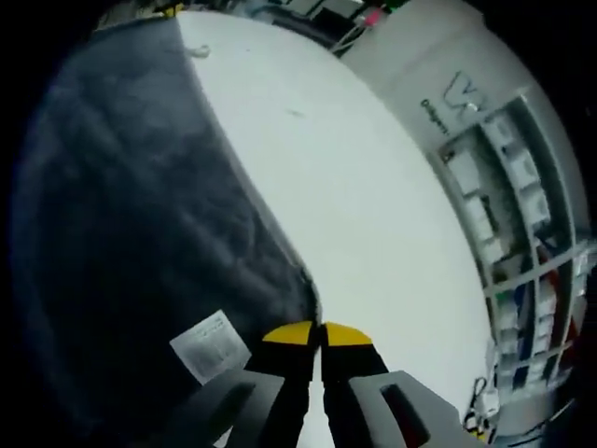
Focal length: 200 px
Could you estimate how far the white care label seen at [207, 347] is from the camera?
Somewhere near 7.8 cm.
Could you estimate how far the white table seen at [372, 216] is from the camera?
Somewhere near 20.5 cm.
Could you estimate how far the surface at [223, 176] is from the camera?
Somewhere near 11.8 cm.
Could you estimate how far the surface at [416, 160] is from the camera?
Somewhere near 46.5 cm.
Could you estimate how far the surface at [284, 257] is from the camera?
Somewhere near 12.4 cm.
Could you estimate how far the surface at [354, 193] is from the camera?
Somewhere near 20.2 cm.
